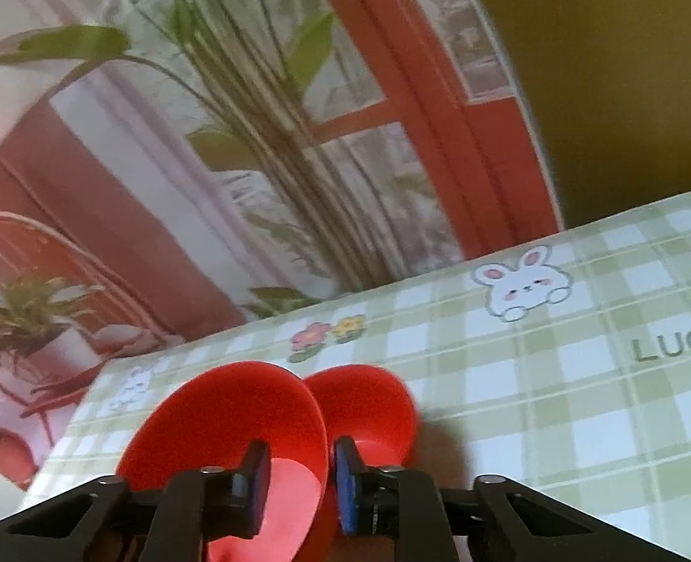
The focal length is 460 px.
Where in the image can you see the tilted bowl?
[234,422]

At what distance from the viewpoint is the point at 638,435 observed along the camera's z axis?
8.60 inches

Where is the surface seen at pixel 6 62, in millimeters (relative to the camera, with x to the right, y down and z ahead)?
(-356, -258, 366)

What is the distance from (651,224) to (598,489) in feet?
0.85

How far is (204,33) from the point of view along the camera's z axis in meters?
0.37

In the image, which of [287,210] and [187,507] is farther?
[287,210]

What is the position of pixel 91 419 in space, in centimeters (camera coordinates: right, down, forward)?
(-34.2, 18.0, 53.7)

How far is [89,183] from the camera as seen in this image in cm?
47.1

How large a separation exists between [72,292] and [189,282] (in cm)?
19.1

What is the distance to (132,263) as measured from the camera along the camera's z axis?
1.806 feet

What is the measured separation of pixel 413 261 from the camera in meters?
0.51

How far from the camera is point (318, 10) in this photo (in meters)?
0.36

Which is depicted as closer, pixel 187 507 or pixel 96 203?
pixel 187 507

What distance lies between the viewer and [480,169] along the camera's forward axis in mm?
423

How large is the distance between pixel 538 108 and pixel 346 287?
0.30m

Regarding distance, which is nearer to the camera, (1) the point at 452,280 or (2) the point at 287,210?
(1) the point at 452,280

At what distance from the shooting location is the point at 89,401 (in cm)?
58.4

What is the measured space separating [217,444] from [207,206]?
1.105 ft
